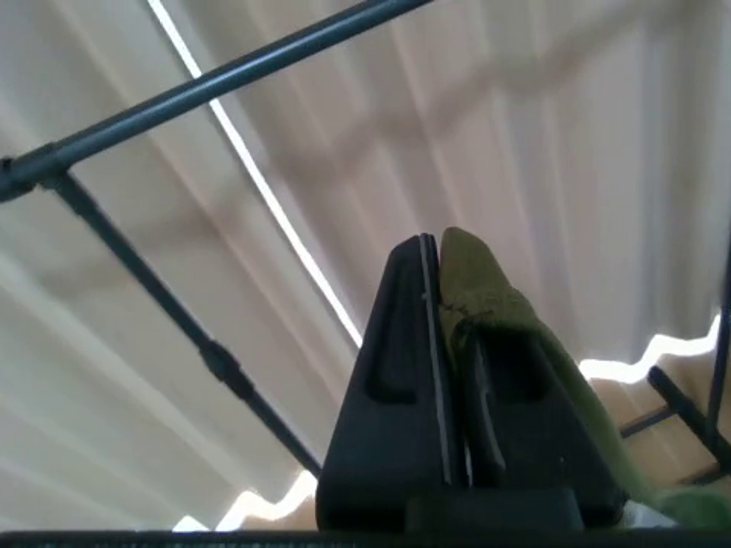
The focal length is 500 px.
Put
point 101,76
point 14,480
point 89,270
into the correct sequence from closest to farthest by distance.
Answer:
point 101,76 → point 89,270 → point 14,480

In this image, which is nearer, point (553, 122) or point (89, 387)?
point (553, 122)

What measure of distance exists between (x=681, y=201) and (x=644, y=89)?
0.856 ft

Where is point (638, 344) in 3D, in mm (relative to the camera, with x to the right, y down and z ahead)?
(676, 175, 1179)

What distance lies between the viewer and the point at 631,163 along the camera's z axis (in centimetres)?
88.0

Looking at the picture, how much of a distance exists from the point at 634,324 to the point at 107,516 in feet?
4.75

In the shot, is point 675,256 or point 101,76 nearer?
point 101,76

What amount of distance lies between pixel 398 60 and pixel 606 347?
0.84 metres

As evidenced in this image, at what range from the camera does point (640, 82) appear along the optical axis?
2.605 ft

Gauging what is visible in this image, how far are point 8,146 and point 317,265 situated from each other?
511mm

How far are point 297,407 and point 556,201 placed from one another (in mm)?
731

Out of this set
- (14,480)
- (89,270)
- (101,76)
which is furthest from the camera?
(14,480)

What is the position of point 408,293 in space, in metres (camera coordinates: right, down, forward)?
(0.012, 0.005, 0.141)

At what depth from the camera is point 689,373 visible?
1195 millimetres

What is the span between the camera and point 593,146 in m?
0.85

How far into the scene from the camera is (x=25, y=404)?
1106 millimetres

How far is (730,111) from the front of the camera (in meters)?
0.83

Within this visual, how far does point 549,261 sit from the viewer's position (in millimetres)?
1000

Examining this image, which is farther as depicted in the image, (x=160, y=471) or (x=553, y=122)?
(x=160, y=471)

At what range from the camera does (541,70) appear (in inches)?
30.15

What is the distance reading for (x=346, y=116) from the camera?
76.4 cm

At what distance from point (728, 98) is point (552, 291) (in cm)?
47.3

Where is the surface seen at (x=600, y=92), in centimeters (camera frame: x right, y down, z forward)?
(39.1, -30.3, 79.7)
